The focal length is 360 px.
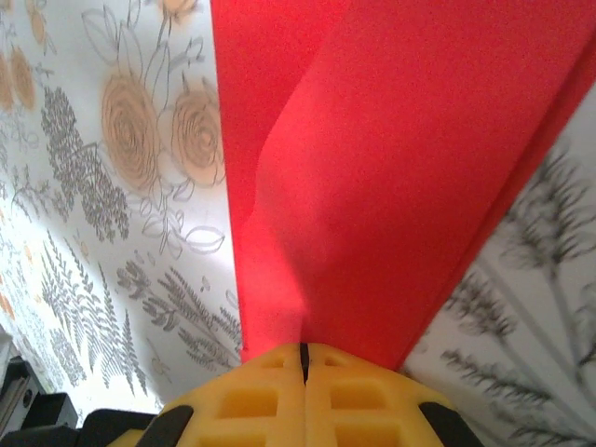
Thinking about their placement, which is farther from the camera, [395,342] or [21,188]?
[21,188]

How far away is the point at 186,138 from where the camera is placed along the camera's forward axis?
0.105 meters

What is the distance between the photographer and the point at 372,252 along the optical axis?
7.3 cm

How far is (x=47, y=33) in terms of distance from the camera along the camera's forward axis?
0.486 feet

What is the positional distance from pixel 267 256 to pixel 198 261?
34 mm

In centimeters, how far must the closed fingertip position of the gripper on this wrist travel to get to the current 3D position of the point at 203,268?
4.6

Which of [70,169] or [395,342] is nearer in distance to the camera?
[395,342]

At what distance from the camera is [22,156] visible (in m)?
0.218

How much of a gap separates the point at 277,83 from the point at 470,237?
0.165 ft

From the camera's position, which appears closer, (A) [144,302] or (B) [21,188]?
(A) [144,302]

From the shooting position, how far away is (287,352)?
0.084m

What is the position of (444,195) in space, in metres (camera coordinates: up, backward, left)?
(0.005, -0.062, -0.024)

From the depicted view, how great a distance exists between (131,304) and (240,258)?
9.1 centimetres

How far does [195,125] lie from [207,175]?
0.047ft

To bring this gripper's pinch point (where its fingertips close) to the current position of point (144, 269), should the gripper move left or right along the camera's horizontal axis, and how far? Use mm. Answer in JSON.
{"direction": "left", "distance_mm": 64}

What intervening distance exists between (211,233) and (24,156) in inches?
7.04

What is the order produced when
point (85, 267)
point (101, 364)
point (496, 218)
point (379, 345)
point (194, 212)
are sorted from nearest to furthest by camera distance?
point (496, 218)
point (379, 345)
point (194, 212)
point (85, 267)
point (101, 364)

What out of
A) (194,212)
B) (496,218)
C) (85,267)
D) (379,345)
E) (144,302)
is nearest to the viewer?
(496,218)

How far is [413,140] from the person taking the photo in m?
0.062

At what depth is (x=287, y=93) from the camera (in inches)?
3.06

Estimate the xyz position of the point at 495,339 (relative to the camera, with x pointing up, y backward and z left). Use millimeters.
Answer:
(-20, -63, -34)

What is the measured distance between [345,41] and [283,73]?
0.017 meters

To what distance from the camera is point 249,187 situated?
0.093m

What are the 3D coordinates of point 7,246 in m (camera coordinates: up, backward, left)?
(-0.020, -0.314, 0.256)

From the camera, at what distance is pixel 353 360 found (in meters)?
0.079

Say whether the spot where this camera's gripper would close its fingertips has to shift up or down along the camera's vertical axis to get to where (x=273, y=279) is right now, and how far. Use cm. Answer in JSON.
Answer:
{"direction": "up", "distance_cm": 2.1}

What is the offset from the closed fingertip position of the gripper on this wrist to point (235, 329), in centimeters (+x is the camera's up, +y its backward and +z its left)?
(0.2, -2.2, 2.2)
